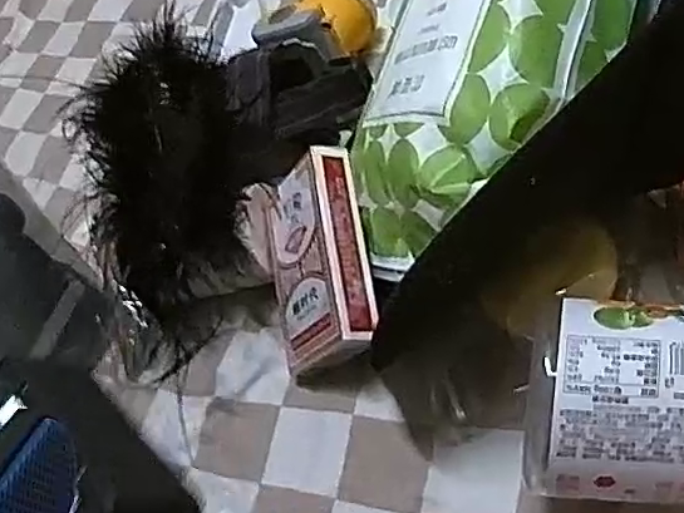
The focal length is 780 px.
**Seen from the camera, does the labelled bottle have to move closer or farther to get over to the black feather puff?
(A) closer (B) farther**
(B) farther

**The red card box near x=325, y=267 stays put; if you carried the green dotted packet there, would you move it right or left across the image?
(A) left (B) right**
(A) left

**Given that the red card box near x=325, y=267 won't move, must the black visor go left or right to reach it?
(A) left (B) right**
(A) left

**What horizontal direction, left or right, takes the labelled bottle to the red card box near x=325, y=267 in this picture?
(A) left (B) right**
(A) left

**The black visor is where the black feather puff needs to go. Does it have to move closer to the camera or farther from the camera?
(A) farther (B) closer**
(B) closer

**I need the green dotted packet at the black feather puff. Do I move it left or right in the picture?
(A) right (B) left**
(B) left

